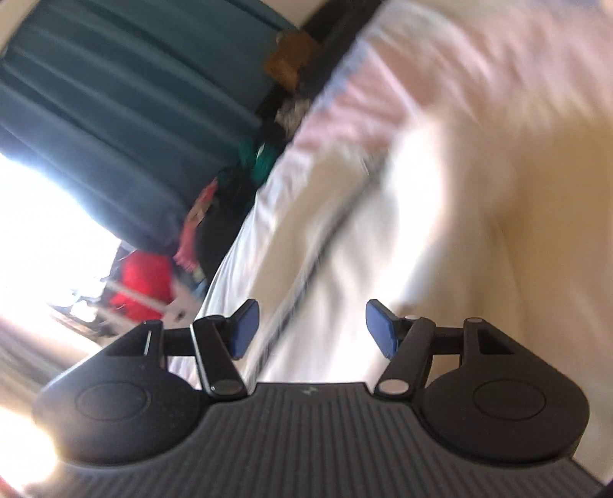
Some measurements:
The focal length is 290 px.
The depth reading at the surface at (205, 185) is 140 cm.
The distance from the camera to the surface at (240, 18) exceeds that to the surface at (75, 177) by 22 cm.
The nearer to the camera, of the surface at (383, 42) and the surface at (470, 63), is the surface at (470, 63).
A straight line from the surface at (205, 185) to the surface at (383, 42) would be 121 cm long.
